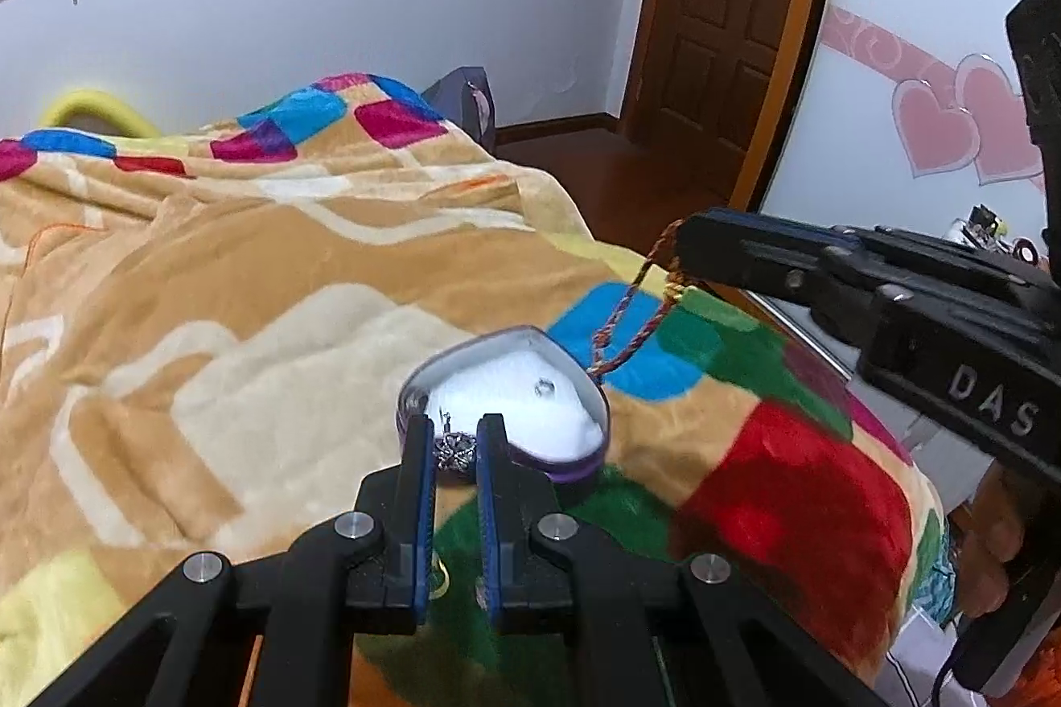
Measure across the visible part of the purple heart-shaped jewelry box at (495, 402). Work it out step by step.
Physical span ≈ 10.1 cm
Endpoints: (398, 399), (608, 407)
Span in pixels = √((608 − 398)² + (407 − 399)²) = 210 px
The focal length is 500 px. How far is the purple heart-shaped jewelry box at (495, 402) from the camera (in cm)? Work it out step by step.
Distance = focal length × physical span ÷ span in pixels = 500 × 10.1 ÷ 210 = 24.0 cm
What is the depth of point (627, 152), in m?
2.02
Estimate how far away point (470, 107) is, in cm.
139.3
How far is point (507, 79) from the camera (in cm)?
173.9
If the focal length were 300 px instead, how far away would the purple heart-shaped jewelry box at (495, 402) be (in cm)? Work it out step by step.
Distance = focal length × physical span ÷ span in pixels = 300 × 10.1 ÷ 210 = 14.4 cm
